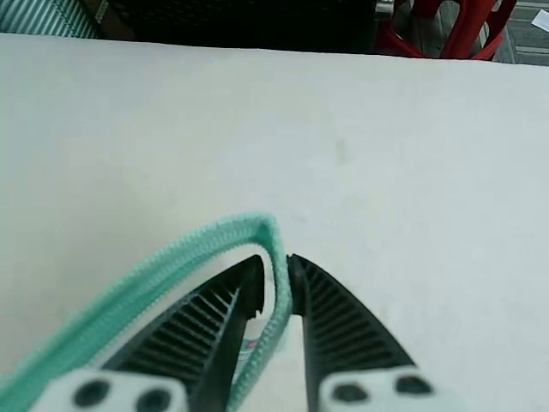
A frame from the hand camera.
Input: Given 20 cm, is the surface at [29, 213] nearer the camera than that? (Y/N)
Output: N.
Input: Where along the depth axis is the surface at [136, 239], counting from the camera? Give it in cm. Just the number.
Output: 32.1
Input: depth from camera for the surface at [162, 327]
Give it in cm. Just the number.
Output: 9.8
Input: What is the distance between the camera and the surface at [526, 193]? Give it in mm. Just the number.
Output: 326
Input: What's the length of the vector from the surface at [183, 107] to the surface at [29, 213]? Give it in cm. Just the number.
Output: 16.1
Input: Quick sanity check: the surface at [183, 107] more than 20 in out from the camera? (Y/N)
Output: N.
